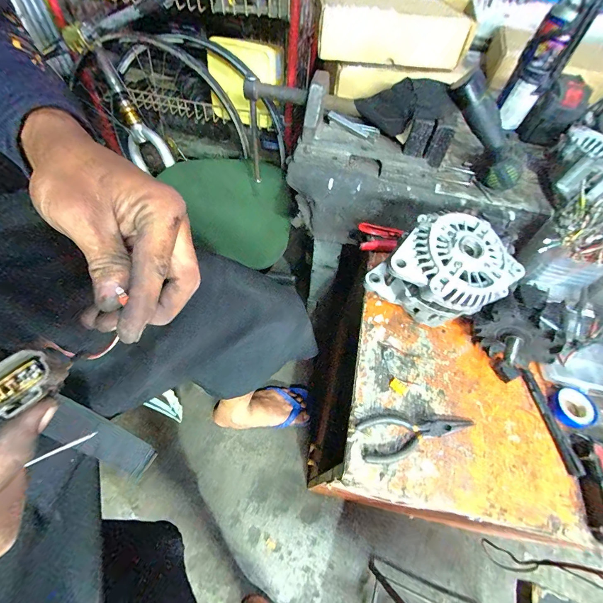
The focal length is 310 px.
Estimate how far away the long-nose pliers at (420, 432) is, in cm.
39.2
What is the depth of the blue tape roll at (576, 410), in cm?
42.0
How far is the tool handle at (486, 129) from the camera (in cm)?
53.0
